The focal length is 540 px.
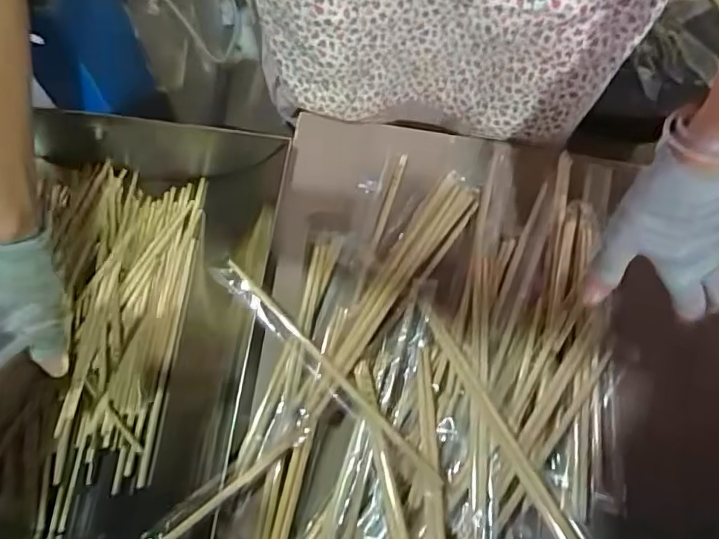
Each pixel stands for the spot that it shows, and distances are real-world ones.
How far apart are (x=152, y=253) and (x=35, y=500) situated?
245mm

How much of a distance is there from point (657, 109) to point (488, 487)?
0.67 m

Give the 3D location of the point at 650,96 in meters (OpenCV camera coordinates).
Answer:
(0.434, -0.258, 0.808)

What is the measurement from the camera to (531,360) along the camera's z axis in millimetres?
442

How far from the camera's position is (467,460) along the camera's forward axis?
1.326 ft

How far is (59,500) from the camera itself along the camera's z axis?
48.2cm

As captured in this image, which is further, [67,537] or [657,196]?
[67,537]

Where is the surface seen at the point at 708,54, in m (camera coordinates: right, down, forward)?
(0.515, -0.317, 0.801)

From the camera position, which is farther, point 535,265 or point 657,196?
point 535,265

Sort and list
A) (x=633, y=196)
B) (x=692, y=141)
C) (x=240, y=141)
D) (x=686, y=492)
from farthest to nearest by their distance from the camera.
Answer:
(x=240, y=141)
(x=686, y=492)
(x=633, y=196)
(x=692, y=141)

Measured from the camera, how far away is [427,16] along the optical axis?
46.1 centimetres

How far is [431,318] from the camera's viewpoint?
453mm

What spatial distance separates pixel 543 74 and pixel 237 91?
0.65 m

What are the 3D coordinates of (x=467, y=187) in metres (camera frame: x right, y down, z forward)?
(0.100, -0.075, 0.503)

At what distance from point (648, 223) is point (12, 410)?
0.54m

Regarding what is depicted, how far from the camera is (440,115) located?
1.801 ft

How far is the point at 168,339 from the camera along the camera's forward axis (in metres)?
0.53

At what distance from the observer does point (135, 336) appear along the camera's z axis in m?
0.52

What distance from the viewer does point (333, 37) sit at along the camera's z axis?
1.494 feet

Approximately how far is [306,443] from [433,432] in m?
0.10

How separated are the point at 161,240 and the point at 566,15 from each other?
1.400ft

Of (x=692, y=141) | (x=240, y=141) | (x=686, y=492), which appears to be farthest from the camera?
(x=240, y=141)

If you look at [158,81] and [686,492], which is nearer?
[686,492]
